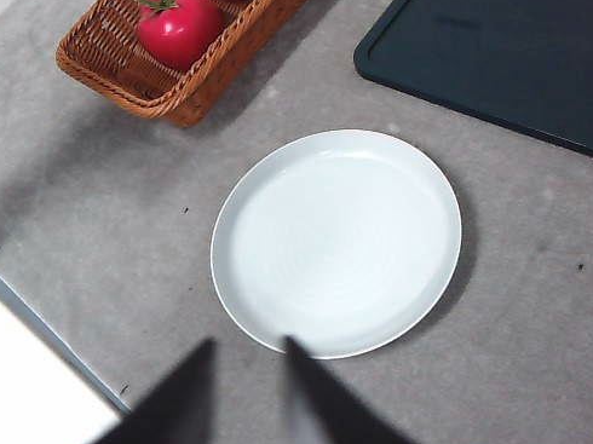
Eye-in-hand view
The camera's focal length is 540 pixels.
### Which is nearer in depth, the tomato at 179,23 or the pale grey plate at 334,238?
The pale grey plate

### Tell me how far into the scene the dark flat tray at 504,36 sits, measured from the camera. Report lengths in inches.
17.3 in

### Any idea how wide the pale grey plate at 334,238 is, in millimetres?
185 mm

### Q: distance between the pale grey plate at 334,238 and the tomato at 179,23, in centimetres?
24.2 cm

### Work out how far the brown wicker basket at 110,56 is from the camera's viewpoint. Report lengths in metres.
0.597 m

